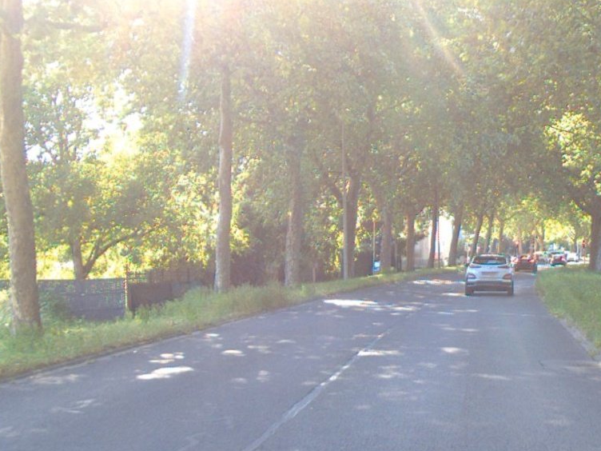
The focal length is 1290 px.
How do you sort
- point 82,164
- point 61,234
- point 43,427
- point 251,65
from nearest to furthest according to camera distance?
point 43,427, point 251,65, point 61,234, point 82,164

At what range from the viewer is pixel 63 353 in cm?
1879

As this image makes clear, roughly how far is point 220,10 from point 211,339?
5.59m

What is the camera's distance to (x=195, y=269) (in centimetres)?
6677

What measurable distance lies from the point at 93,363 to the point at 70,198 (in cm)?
3445

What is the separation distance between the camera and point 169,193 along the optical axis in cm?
5379

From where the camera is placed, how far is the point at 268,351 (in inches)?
824

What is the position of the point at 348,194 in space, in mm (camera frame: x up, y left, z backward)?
(1527, -2471, -67612)

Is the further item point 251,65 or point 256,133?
point 256,133

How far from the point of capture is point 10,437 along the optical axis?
11.4 m

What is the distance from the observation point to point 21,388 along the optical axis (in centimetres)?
1533

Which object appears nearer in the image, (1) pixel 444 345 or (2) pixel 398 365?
(2) pixel 398 365

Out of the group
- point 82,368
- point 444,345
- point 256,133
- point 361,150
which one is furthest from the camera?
point 361,150

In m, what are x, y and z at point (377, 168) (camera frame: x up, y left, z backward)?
(3.04, -4.26, -71.92)

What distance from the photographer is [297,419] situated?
485 inches

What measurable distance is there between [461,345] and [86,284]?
34.4 metres

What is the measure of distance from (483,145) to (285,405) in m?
65.1

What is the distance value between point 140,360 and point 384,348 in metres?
4.39

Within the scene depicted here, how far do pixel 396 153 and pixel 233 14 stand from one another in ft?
161

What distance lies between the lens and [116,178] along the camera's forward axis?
194 feet

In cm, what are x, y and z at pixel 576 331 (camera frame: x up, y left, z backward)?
(-207, -566, -2611)

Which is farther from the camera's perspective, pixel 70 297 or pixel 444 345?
pixel 70 297

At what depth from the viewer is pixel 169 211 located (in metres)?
53.5
